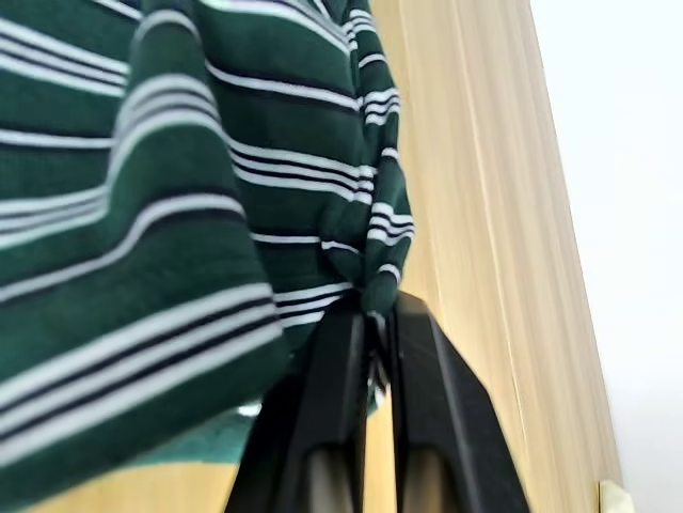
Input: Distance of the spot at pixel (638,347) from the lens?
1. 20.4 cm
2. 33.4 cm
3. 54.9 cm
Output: 3
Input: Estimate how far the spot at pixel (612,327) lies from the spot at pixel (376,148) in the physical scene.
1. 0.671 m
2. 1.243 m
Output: 1
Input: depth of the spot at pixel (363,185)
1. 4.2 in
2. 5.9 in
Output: 1
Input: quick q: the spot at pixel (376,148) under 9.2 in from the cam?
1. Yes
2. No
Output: 1
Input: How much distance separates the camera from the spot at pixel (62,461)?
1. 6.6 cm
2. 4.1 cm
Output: 1
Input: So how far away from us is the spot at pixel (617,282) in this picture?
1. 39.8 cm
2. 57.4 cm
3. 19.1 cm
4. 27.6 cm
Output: 2
